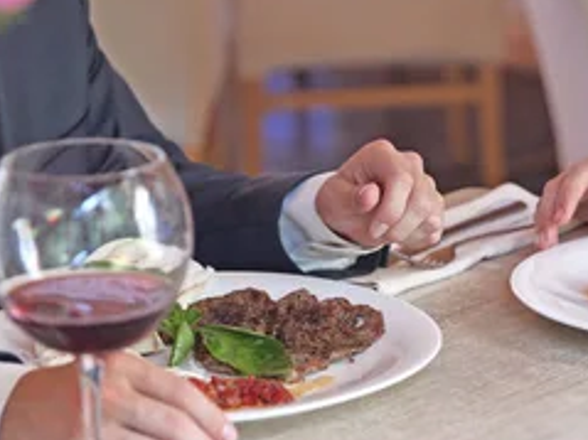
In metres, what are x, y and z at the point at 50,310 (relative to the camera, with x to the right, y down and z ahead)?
(-0.13, 0.05, 1.08)

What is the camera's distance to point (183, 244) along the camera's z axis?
1106 mm

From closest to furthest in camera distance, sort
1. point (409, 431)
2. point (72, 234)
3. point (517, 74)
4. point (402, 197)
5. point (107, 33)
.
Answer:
point (72, 234) → point (409, 431) → point (402, 197) → point (107, 33) → point (517, 74)

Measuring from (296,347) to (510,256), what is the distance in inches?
14.7

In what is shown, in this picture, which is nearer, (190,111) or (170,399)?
(170,399)

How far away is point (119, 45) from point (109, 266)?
3696 mm

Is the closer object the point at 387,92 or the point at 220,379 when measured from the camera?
the point at 220,379

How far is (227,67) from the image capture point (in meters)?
5.81

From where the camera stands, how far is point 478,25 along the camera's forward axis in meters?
5.35

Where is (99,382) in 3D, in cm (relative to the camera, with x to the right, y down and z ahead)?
(-11, 9, 114)

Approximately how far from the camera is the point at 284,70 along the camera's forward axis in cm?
539

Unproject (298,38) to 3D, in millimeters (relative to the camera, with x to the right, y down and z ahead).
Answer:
(14, -482, 5313)

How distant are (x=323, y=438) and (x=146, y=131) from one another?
836 mm

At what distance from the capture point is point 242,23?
5.29m

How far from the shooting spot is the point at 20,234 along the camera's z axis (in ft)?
3.59

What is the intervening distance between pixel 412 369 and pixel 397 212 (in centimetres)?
32

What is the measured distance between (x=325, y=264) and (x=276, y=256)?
0.05 metres

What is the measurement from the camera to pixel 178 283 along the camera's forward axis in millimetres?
1110

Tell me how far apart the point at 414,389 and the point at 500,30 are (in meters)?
4.00

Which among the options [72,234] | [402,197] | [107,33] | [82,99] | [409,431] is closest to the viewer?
[72,234]

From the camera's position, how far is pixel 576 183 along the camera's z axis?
1790mm

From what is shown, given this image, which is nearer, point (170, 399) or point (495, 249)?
point (170, 399)

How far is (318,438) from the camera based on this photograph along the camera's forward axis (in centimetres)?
133
